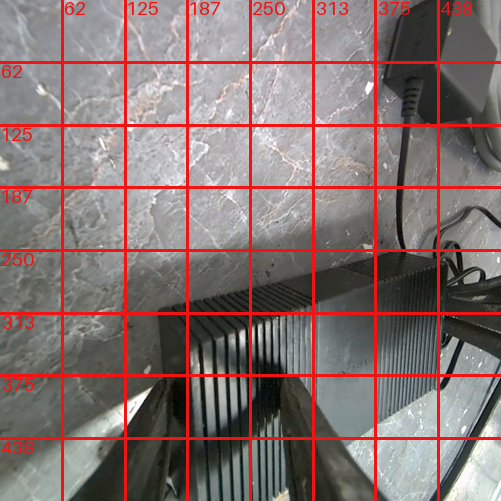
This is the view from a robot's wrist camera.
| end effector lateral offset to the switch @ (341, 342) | Right by 4.4 cm. |
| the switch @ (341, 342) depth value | 10.8 cm. |
